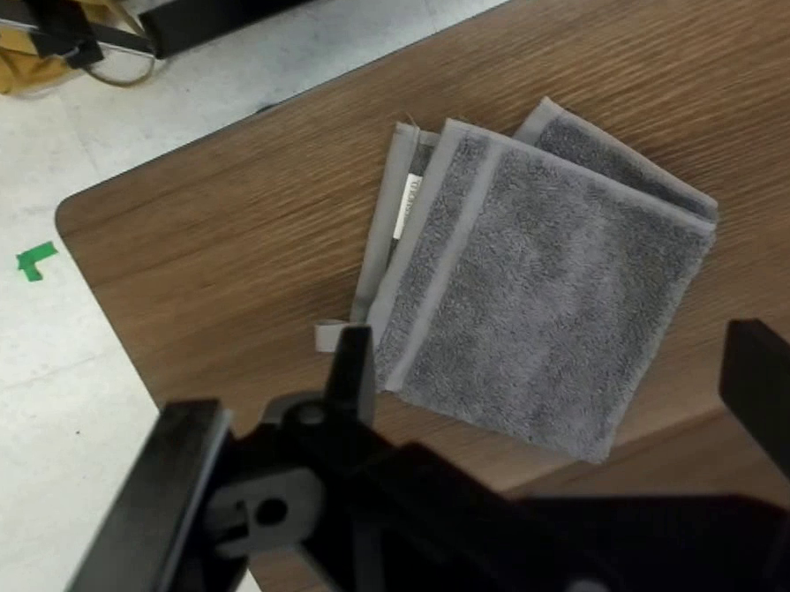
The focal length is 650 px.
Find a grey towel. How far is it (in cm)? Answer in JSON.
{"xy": [547, 283], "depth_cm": 36.4}
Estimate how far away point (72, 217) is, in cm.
40.0
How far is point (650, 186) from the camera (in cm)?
35.7
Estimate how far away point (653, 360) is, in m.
0.390
